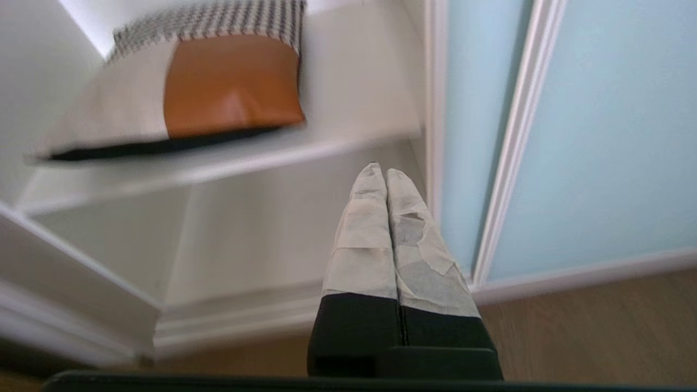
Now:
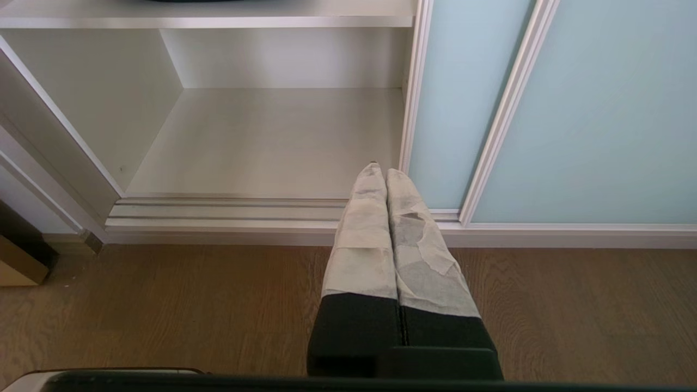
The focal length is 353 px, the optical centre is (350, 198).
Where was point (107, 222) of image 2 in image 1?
[154, 337]
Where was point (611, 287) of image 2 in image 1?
[667, 317]
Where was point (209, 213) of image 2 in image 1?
[248, 313]
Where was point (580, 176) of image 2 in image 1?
[615, 224]
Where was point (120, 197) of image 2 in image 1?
[160, 312]
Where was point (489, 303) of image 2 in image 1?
[541, 355]
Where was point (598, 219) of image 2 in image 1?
[639, 251]
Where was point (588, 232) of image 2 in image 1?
[631, 265]
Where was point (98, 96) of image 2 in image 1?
[123, 225]
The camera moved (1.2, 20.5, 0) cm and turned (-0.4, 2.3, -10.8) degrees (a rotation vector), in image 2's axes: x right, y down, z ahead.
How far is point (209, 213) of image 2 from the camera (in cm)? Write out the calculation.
Same point in image 1: (248, 313)
Lens distortion: small
With the camera's turn undone = (248, 313) rotated by (0.4, -2.3, 10.8) degrees = (213, 289)
Shift in y = 289 - 213 = 76 px
Pixels from centre = 289 - 198 = 91 px
Depth = (focal length * move down - pixels from centre * move ahead) / shift = (353 * 20.5 - 91 * 0) / 76 = (7236.5 - 0) / 76 = 7236.5 / 76 = 95.2 cm
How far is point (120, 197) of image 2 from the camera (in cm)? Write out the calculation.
Same point in image 1: (160, 312)
Lens distortion: small
With the camera's turn undone = (160, 312) rotated by (0.4, -2.3, 10.8) degrees = (123, 272)
Shift in y = 272 - 197 = 75 px
Pixels from centre = 272 - 198 = 74 px
Depth = (focal length * move down - pixels from centre * move ahead) / shift = (353 * 20.5 - 74 * 0) / 75 = (7236.5 - 0) / 75 = 7236.5 / 75 = 96.5 cm
